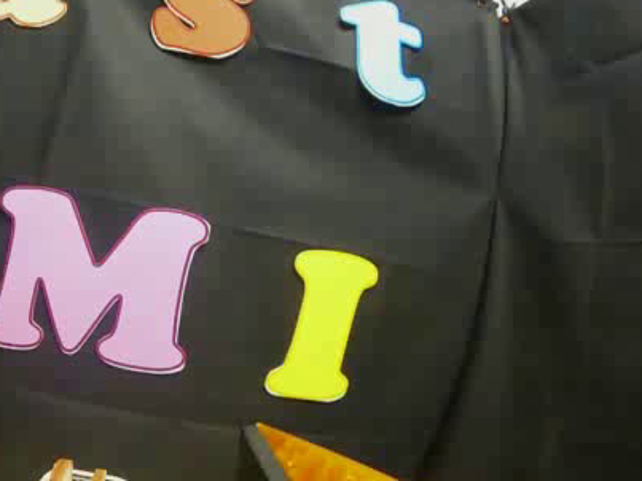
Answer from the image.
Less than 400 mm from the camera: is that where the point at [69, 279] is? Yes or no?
No
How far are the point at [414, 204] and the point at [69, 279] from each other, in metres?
0.637 m
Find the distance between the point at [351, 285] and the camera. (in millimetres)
919 mm
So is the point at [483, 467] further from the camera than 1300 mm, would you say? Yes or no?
No
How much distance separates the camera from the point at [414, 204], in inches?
38.8 in
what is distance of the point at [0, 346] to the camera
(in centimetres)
69.1 cm
